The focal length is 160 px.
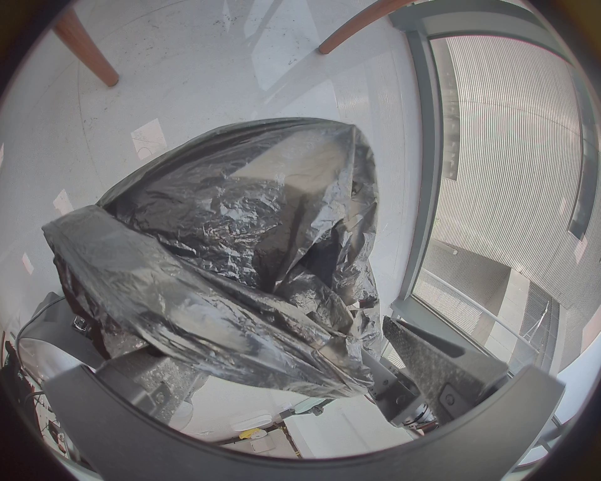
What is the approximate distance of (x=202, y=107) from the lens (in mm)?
204

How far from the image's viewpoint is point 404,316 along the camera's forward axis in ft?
2.892

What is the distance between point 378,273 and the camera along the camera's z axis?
0.719m

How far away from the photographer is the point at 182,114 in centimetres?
19.4
